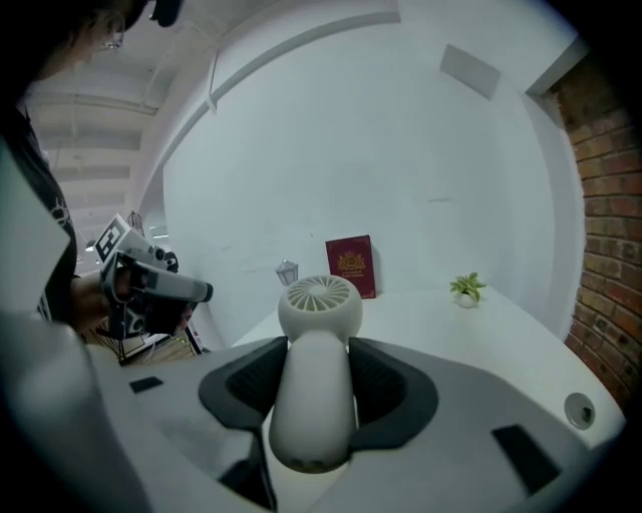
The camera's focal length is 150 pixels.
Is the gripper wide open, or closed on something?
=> Closed on an object
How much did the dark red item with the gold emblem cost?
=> I can't tell its price from the photo.
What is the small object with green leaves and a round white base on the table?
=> It is a small potted plant.
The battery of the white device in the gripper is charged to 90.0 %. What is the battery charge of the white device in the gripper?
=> 90.0 %
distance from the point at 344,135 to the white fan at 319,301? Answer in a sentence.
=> A string stretched from the point at 344,135 to the white fan at 319,301 would measure 60.6 centimetres.
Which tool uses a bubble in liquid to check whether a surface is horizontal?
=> A spirit level
